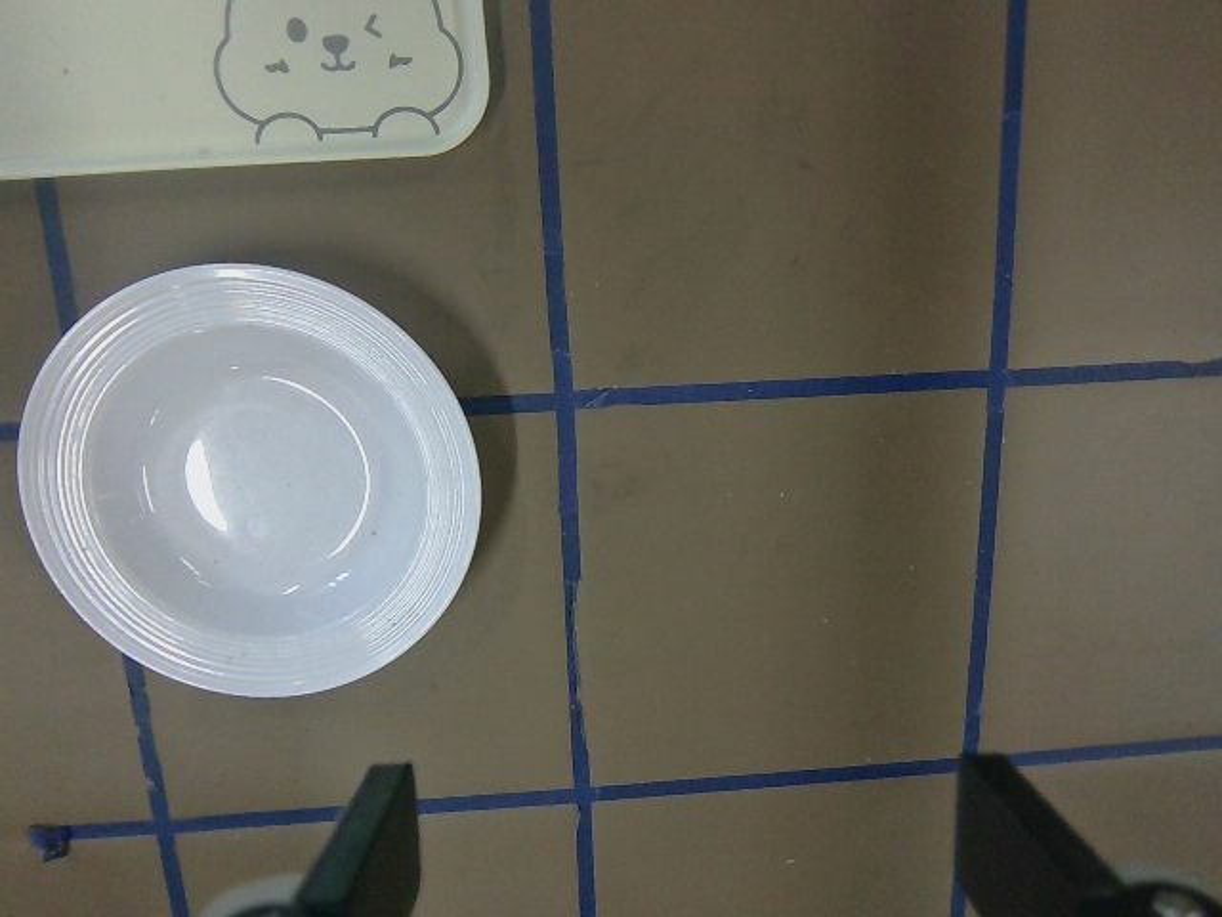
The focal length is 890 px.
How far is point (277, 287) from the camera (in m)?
0.42
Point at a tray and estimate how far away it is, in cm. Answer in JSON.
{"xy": [115, 115], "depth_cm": 41.8}
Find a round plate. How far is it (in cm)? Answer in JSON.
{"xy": [79, 574], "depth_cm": 44.5}
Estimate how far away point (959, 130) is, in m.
0.45
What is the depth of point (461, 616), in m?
0.50
